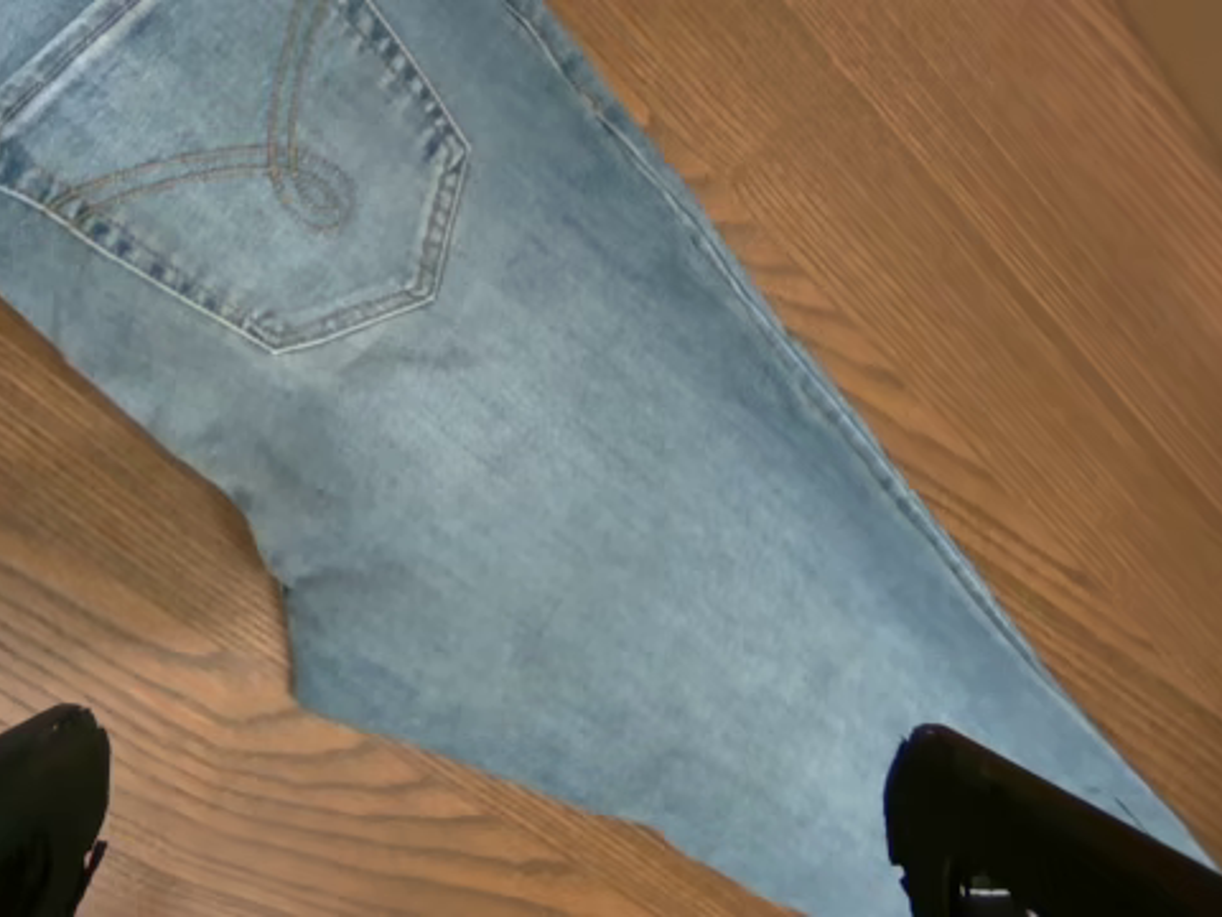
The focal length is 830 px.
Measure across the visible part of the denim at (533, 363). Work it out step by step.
Actual span ~ 23.9 cm
Edge pixels: (279, 579), (705, 219)
Span in pixels = sqrt((705 - 279)**2 + (579 - 219)**2) = 558 px
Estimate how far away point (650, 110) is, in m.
0.359
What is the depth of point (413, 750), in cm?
33.8
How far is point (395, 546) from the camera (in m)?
0.330
